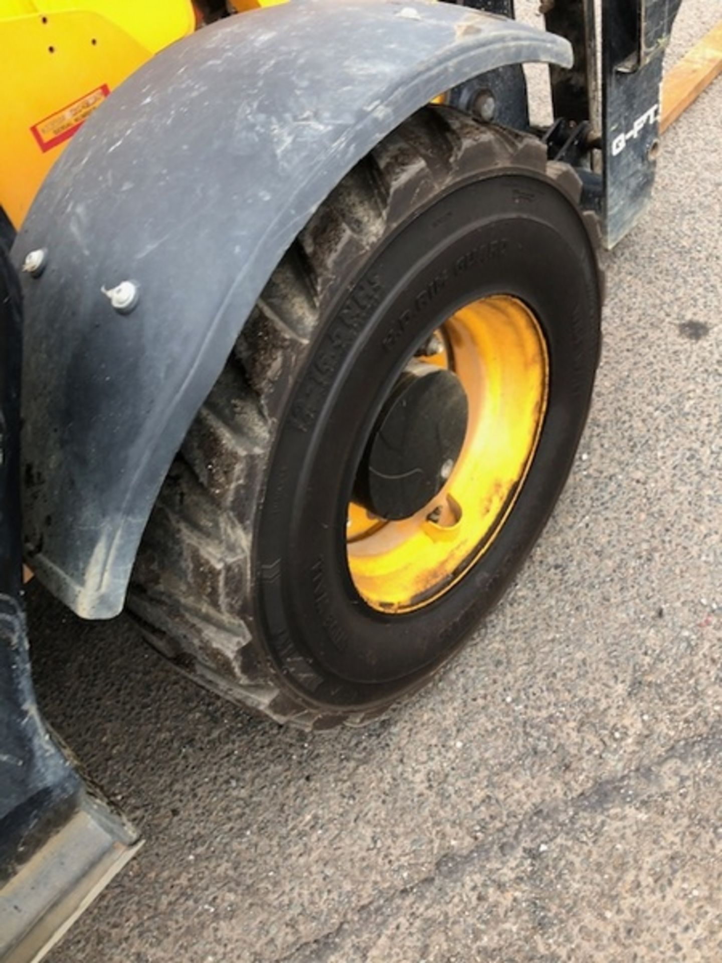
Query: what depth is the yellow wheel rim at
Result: 7.8 feet.
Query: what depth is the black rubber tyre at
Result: 6.0 feet.
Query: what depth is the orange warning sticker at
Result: 6.5 feet.
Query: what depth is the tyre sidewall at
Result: 6.1 feet.
